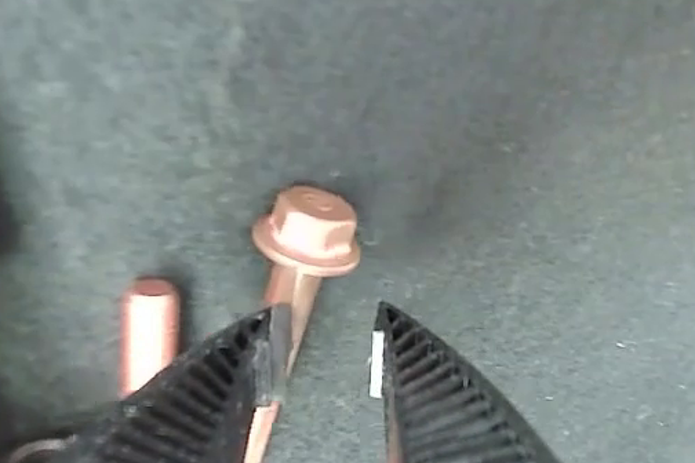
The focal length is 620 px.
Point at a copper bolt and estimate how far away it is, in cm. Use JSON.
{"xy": [149, 310], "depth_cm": 13.0}
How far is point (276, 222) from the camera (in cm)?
13.1
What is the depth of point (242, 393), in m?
0.11
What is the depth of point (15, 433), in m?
0.14
